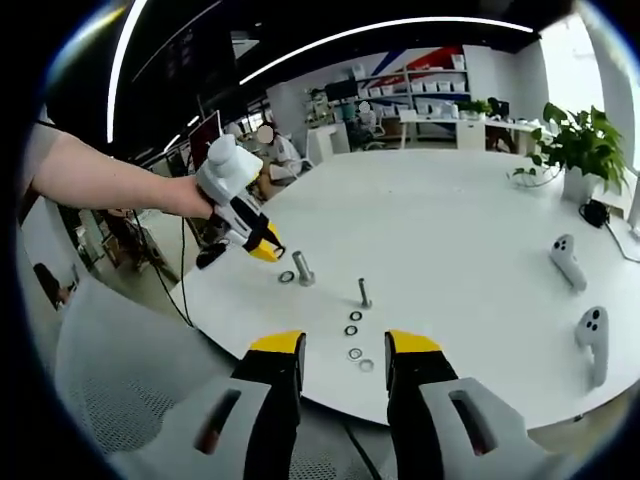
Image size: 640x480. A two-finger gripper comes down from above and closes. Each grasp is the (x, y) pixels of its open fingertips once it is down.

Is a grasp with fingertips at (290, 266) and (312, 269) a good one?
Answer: Yes

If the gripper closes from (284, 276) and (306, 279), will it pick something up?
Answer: No

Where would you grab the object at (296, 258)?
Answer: [[288, 264], [314, 271]]

